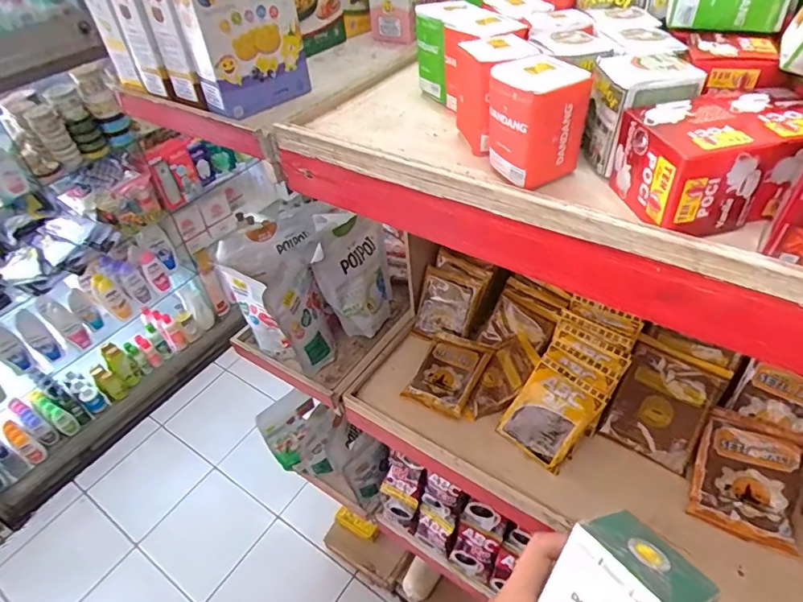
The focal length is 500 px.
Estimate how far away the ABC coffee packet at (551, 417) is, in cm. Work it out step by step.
Endpoints: (575, 383), (525, 453)
Real size ≈ 11.0 cm
Size in the image = √((575 − 525)² + (453 − 383)²) = 86 px
Depth = focal length × real size / size in the image = 500 × 11.0 / 86 = 64.0 cm
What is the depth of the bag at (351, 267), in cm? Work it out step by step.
Endpoints: (341, 211), (360, 336)
Real size ≈ 19.8 cm
Size in the image = √((360 − 341)² + (336 − 211)²) = 126 px
Depth = focal length × real size / size in the image = 500 × 19.8 / 126 = 78.6 cm
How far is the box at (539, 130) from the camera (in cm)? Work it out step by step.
Endpoints: (536, 54), (536, 189)
Real size ≈ 9.3 cm
Size in the image = 189 − 54 = 135 px
Depth = focal length × real size / size in the image = 500 × 9.3 / 135 = 34.4 cm
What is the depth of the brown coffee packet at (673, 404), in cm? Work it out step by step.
Endpoints: (687, 354), (641, 455)
Real size ≈ 14.0 cm
Size in the image = √((687 − 641)² + (455 − 354)²) = 111 px
Depth = focal length × real size / size in the image = 500 × 14.0 / 111 = 63.1 cm
